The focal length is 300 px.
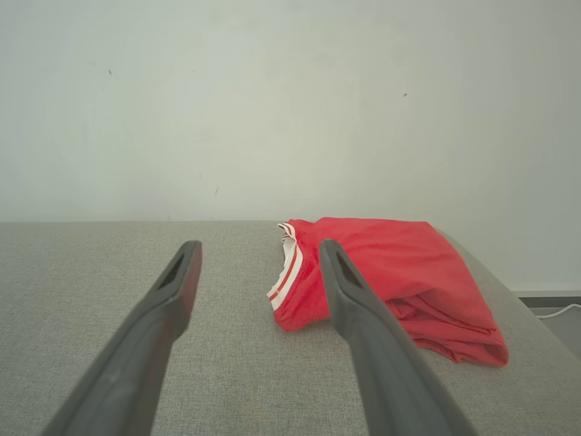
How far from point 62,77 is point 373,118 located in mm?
601

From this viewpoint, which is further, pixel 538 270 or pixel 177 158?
pixel 538 270

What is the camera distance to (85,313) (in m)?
0.294

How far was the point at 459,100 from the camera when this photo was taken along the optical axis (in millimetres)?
589

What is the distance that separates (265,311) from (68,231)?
0.369 meters

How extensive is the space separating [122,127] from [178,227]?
266mm

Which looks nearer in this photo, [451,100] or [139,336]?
[139,336]

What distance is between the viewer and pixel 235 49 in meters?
0.521

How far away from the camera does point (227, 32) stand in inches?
20.00

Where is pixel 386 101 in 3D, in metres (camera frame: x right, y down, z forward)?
(0.182, -0.223, 0.580)

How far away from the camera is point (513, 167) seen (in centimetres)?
66.0

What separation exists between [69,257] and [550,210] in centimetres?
96.5

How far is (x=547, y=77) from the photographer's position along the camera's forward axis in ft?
1.905

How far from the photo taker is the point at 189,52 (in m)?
0.517

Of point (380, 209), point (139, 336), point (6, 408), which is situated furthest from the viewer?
point (380, 209)

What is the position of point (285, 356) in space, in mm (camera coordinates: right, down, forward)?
(-5, 126, 270)

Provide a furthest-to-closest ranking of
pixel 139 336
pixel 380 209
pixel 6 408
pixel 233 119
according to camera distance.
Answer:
1. pixel 380 209
2. pixel 233 119
3. pixel 6 408
4. pixel 139 336

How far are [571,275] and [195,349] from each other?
38.87 inches

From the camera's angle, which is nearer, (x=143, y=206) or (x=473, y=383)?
(x=473, y=383)

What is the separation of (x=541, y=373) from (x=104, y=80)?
29.63 inches

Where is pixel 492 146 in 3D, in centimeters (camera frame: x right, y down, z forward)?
(41.5, -14.7, 63.5)

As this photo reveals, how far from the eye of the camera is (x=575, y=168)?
66.9cm

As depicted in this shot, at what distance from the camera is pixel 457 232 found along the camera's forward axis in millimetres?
725
